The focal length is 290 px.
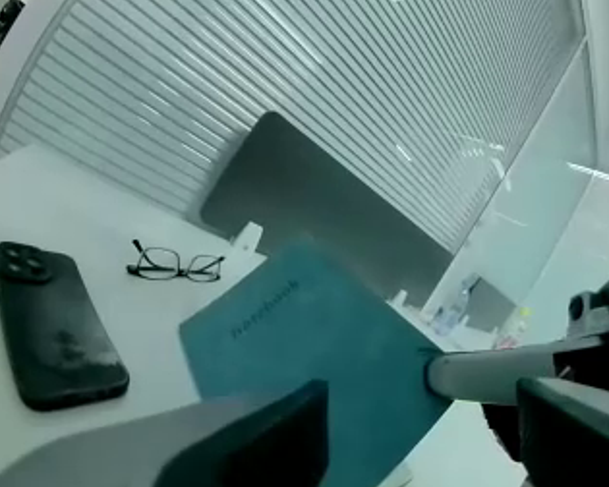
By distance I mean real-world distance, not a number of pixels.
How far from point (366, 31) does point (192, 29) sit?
1.128ft

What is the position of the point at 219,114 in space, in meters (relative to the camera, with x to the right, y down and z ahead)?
(-0.161, -0.223, 0.526)

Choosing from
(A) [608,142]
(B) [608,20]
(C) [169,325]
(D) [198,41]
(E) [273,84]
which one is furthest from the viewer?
(A) [608,142]

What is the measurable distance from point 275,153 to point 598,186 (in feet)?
7.787

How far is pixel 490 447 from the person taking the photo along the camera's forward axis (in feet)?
1.013

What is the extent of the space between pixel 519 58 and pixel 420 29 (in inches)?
19.57

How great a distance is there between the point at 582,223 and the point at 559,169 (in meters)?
0.742

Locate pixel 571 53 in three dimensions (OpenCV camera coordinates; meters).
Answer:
(1.135, -0.932, 0.808)

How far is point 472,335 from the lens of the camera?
1.118 meters

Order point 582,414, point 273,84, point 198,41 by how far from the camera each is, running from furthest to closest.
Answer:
point 273,84
point 198,41
point 582,414

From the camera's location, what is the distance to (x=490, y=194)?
94.1cm

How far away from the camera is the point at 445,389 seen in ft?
0.456

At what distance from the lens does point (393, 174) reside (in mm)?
724

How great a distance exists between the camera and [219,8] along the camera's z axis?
0.442 metres

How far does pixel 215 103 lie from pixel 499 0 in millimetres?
867

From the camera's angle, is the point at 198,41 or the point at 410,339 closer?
the point at 410,339

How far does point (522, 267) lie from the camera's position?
1.351 m

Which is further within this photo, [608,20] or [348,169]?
[608,20]

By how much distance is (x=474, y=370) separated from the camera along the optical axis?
126mm

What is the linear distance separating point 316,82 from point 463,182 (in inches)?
23.23

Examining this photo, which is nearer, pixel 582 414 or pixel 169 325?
pixel 582 414

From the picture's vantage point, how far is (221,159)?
55.8 centimetres

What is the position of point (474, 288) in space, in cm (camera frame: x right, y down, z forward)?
(74.5, 21.6, 114.7)
